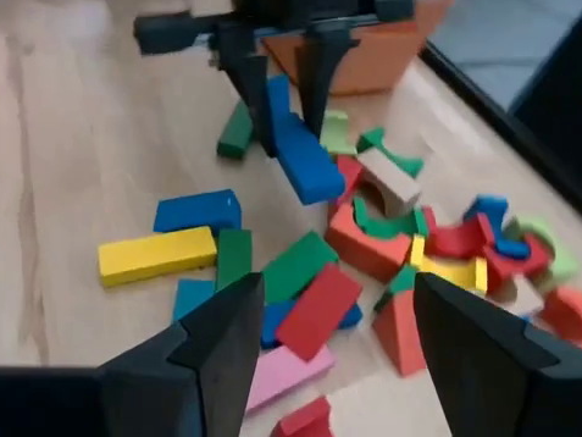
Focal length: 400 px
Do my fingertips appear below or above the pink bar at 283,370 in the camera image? above
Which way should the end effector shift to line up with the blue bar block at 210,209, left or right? left
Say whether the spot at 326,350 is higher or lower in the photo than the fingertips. lower
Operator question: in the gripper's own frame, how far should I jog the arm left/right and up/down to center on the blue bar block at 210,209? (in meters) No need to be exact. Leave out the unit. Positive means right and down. (-0.08, 0.04)
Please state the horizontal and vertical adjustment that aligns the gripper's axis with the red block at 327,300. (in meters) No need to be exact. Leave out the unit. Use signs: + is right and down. (0.01, 0.08)
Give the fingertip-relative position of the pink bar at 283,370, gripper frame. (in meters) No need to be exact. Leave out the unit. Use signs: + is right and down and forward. (-0.02, 0.11, 0.09)
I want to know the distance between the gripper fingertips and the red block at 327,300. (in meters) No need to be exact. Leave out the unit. 0.15
